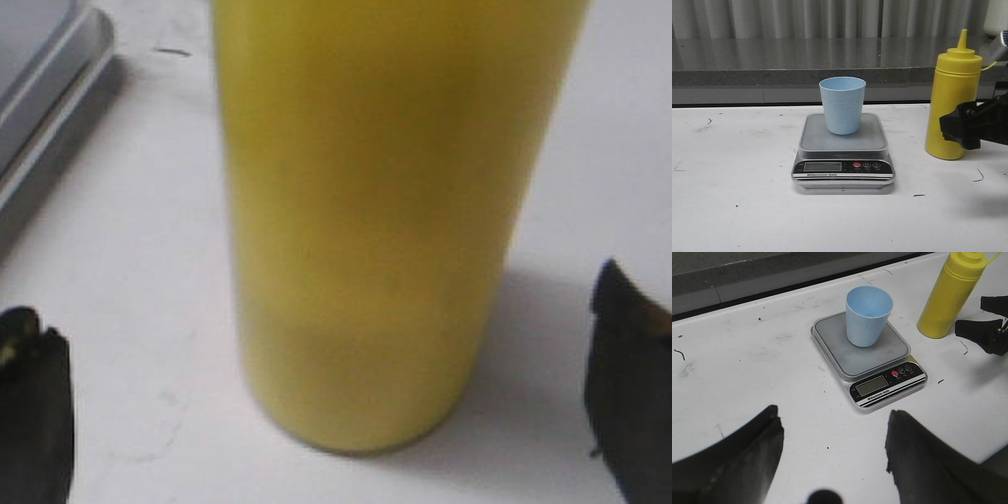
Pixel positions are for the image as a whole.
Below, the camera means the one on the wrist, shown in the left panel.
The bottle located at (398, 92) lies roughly 4.0cm from the fingertips.
